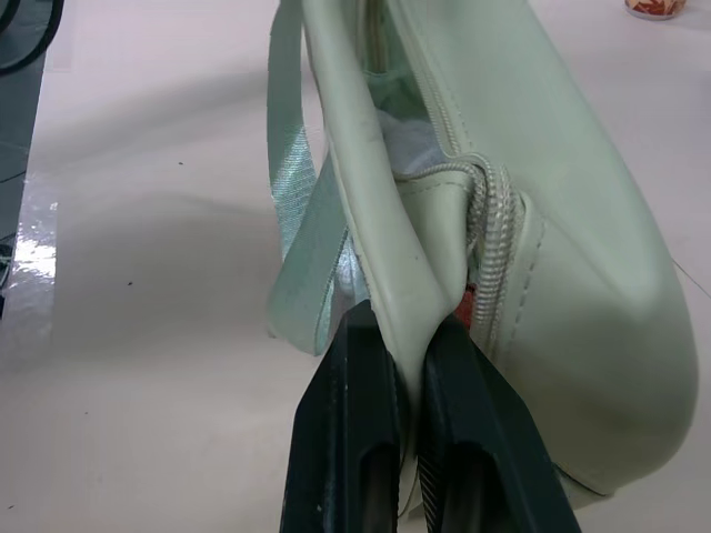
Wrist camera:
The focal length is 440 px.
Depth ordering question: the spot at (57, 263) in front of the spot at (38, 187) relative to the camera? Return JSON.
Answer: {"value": true}
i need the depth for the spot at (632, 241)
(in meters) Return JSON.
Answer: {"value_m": 0.087}
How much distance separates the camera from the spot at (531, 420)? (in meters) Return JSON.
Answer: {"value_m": 0.062}
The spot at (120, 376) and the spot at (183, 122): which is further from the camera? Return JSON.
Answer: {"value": "spot at (183, 122)"}
